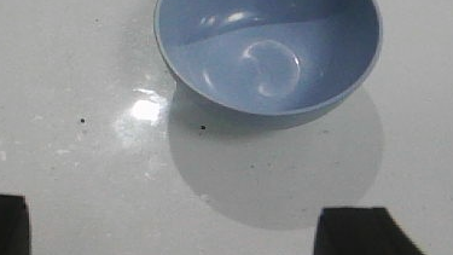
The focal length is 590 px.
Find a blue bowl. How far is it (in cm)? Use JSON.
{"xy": [267, 25], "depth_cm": 41.5}
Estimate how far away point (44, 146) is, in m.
0.38
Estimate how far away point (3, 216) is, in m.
0.10
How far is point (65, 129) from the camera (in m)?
0.38
